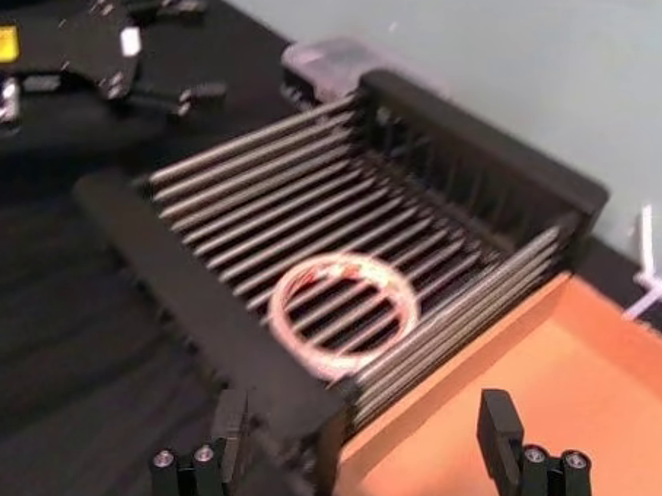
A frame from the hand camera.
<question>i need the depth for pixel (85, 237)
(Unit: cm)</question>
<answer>The depth of pixel (85, 237) is 43.7 centimeters.</answer>
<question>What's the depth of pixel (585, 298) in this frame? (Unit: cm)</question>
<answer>Pixel (585, 298) lies at roughly 36.8 centimeters from the camera.</answer>
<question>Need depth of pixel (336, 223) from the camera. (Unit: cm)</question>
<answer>From the viewpoint of this photo, pixel (336, 223) is 45.1 centimeters away.</answer>
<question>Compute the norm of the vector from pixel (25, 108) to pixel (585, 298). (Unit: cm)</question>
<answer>Measured point to point, pixel (25, 108) and pixel (585, 298) are 53.5 centimeters apart.</answer>
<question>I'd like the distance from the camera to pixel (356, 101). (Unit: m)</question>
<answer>The camera sees pixel (356, 101) at a depth of 0.459 meters.</answer>
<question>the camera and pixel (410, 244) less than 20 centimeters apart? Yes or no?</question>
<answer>no</answer>
